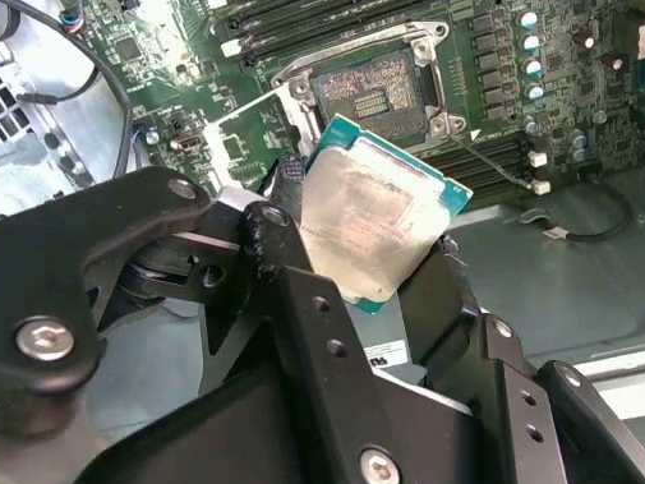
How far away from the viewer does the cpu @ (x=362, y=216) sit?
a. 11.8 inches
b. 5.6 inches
b.
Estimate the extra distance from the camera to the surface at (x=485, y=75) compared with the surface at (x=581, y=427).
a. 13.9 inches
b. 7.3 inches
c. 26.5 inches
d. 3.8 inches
b.
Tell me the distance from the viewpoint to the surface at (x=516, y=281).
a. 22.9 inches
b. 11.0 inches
b.
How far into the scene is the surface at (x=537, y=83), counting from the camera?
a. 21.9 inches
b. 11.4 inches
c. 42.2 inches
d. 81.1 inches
b.
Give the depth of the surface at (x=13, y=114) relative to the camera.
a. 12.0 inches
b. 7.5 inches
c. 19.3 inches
a.
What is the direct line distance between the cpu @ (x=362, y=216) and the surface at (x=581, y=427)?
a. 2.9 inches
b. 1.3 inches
a.
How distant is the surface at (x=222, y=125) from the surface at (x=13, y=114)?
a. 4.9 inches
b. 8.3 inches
a.
